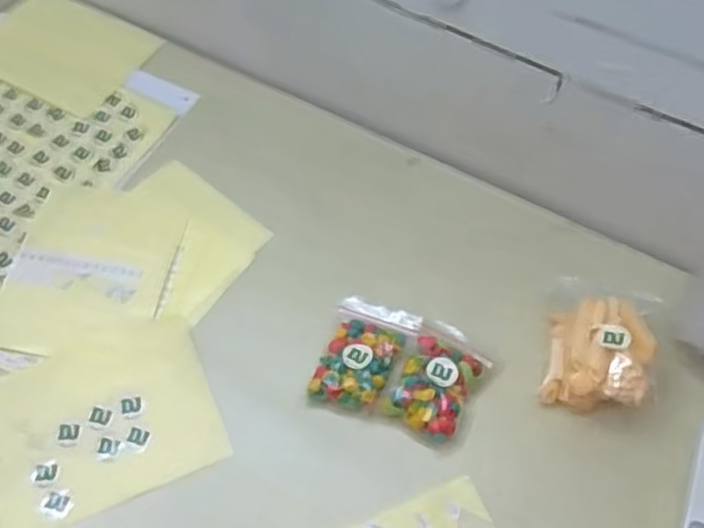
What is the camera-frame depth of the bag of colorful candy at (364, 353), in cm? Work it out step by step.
Edges: (383, 306), (343, 409)
Physical size parallel to the image plane: about 10.9 cm
Size in pixels = sqrt((383 - 343)^2 + (409 - 306)^2) = 110 px
Focal length: about 730 px
Depth = focal length * physical size / size in pixels = 730 * 10.9 / 110 = 72.3 cm
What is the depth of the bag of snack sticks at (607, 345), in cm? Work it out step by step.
Edges: (595, 285), (578, 412)
Physical size parallel to the image plane: about 12.5 cm
Size in pixels = sqrt((595 - 578)^2 + (412 - 285)^2) = 128 px
Depth = focal length * physical size / size in pixels = 730 * 12.5 / 128 = 71.3 cm
